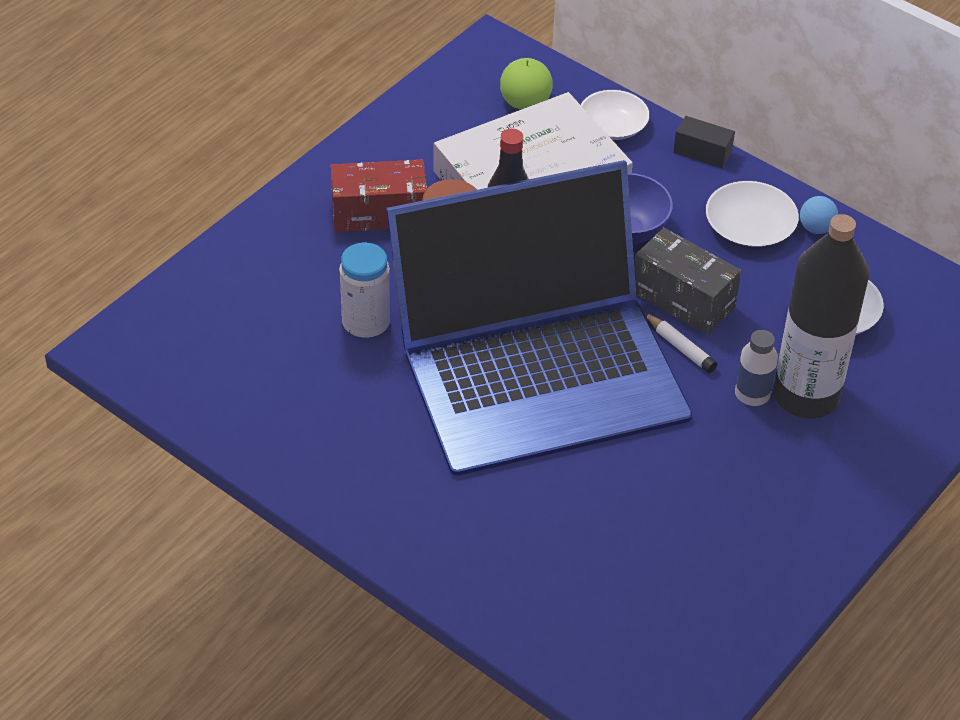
- Where along the depth axis is the ball at x=818, y=214, counting from the camera, in m? Digits only.
= 2.83
- In this picture, how far from the camera is the spot at x=350, y=195, in m? Digits only.
= 2.80
- Estimate the distance between the camera and the box at x=686, y=280. I need it in m. Digits only.
= 2.70
- Does the camera see the spot at x=445, y=456 at a greater distance than the spot at x=175, y=31? (yes/no)
= no
- depth of the bottle at x=757, y=369
I need it in m. Digits only.
= 2.60
- Let me know the depth of the marker at x=683, y=344. I need it in m. Digits only.
= 2.70
